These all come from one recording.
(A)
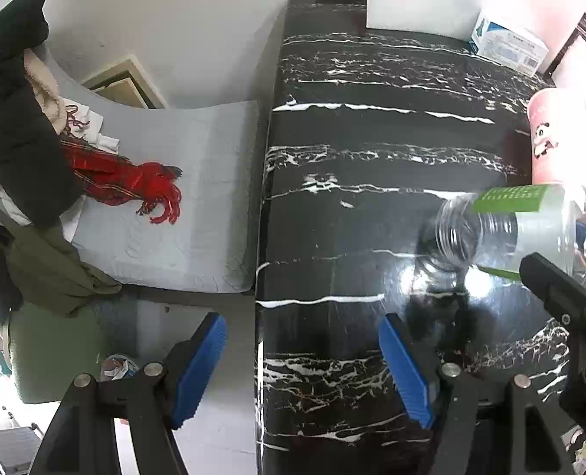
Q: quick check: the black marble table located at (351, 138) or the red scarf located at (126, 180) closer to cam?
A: The black marble table.
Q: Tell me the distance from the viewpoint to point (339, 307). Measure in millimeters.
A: Approx. 196 mm.
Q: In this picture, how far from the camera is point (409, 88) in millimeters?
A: Approx. 251 mm.
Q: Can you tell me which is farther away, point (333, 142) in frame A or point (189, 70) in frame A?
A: Point (189, 70) in frame A.
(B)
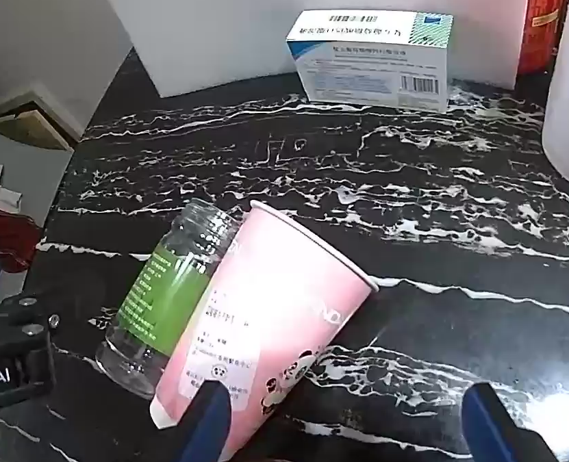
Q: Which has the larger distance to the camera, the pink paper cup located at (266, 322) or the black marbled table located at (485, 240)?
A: The black marbled table.
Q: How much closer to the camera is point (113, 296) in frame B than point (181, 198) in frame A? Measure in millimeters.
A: 234 mm.
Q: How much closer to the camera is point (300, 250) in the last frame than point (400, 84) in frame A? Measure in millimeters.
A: 45 mm.
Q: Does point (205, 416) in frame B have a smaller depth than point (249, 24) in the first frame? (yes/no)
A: Yes.
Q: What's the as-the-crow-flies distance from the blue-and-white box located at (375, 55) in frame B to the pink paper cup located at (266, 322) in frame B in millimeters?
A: Approx. 209 mm.
